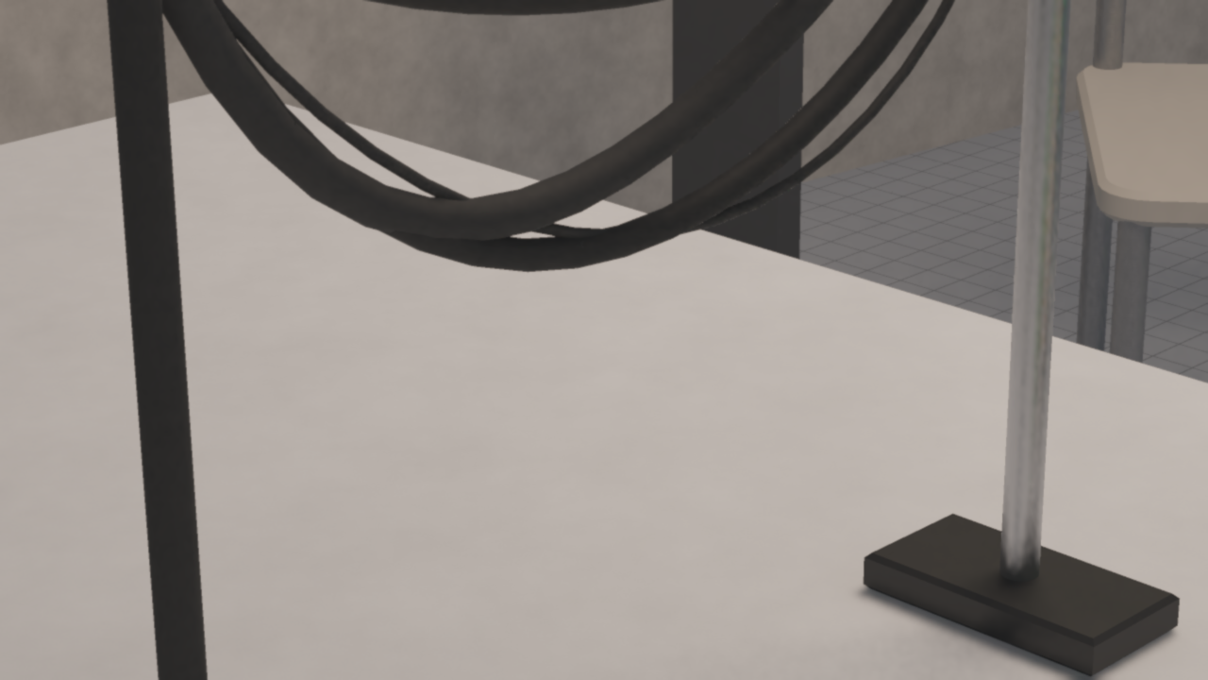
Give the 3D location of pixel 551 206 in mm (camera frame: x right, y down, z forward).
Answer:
(-15, -37, 747)

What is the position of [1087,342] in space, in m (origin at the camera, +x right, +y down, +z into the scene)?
(0.478, 0.002, 2.647)

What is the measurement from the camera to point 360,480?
43.25 inches

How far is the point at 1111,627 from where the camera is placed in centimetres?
93.8

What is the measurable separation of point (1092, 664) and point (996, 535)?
90 millimetres

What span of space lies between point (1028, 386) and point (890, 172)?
2.864m

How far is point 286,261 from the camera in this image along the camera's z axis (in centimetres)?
135.5

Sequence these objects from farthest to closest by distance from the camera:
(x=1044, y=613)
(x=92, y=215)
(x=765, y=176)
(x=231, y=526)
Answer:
1. (x=92, y=215)
2. (x=231, y=526)
3. (x=1044, y=613)
4. (x=765, y=176)

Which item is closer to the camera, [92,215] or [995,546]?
[995,546]

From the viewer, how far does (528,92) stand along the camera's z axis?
11.130 ft

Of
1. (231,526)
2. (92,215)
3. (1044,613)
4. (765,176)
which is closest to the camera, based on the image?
(765,176)

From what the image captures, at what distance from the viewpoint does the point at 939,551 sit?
3.270ft

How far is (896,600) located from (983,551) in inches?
1.49

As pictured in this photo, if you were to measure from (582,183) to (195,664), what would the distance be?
17.3cm

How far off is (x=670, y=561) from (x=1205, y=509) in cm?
21.8

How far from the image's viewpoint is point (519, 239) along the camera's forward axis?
0.747 meters

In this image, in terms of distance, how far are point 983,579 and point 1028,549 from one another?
2.0cm

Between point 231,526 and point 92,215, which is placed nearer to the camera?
point 231,526

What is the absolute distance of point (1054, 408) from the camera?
45.85 inches

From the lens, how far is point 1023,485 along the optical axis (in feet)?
3.146

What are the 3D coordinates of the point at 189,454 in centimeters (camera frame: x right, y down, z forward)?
(-10.5, 2.9, 67.6)

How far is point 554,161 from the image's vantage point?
3.450 m

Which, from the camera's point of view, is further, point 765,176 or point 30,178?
point 30,178
